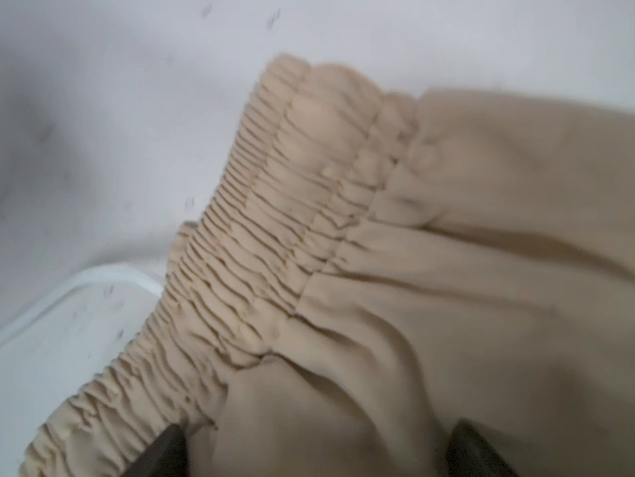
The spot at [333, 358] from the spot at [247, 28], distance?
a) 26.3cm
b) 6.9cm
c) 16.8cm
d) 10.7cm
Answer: c)
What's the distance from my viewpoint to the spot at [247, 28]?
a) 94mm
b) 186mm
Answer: b)
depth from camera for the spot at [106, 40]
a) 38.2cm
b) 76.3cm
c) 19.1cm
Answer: c)
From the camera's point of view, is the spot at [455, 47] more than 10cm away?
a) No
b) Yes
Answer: b)
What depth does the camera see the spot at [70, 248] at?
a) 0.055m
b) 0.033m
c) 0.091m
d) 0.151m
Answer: d)
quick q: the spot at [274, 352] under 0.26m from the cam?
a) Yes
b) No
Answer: a)
